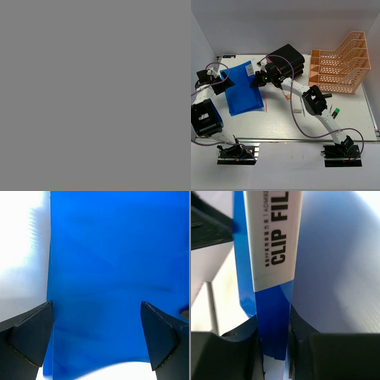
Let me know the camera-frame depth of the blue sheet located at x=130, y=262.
19.1 cm
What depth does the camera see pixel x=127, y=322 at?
21.5 cm
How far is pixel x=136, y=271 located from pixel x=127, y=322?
7.2 cm
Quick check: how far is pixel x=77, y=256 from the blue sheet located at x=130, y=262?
6.5 cm
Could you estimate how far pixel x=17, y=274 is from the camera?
20.2 cm
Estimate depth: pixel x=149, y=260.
19.3 cm
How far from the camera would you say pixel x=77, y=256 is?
18.2 cm
